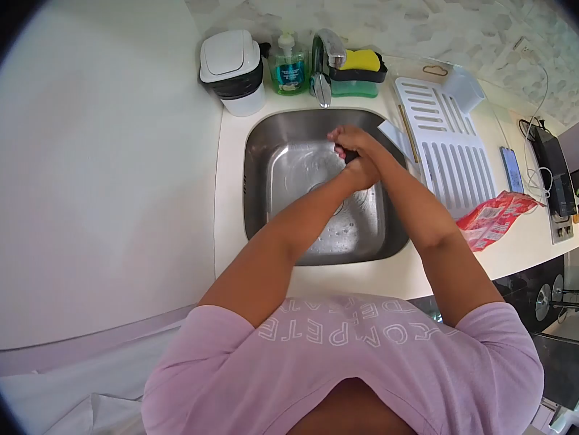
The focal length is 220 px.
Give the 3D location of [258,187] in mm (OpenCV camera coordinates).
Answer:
(-94, -89, 659)

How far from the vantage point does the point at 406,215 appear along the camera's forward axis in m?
0.312

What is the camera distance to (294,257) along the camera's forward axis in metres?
0.310

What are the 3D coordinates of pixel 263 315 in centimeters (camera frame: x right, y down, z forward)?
(-2.8, 10.0, 21.4)

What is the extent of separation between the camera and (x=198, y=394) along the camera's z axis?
113mm

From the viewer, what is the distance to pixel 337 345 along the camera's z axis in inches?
7.08

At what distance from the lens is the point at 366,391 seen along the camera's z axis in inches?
4.53

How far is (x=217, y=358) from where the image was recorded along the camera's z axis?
0.145m

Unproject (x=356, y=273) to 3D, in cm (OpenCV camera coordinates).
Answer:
(13.5, 11.2, 42.4)

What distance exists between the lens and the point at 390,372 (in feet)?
0.428

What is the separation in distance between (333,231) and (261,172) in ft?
0.910

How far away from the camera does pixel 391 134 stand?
468mm

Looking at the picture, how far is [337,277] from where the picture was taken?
0.426 metres

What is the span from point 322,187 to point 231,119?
0.327 m
